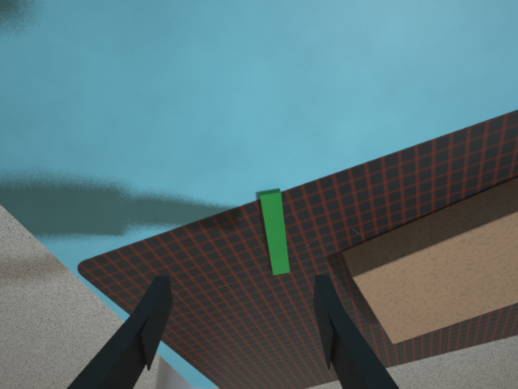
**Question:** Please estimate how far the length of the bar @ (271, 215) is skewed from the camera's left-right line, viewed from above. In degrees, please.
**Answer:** 82

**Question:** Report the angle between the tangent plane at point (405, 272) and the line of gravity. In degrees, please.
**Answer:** 90

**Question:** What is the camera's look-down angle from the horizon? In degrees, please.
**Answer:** 52

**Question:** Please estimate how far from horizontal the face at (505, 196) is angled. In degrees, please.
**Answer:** 90

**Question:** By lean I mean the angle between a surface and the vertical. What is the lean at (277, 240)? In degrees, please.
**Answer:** 90

